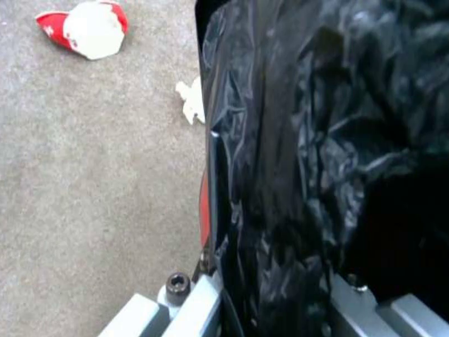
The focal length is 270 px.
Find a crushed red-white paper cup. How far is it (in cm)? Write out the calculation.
Pixel: (93, 29)
Opposite edges: (52, 40), (127, 21)
Size in pixels = √((127 - 52)² + (40 - 21)²) = 77 px
Physical size ≈ 14.2 cm
Distance = focal length × physical size / size in pixels = 270 × 14.2 / 77 = 49.8 cm
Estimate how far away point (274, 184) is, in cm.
6.9
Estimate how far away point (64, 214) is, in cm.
39.6
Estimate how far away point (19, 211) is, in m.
0.381
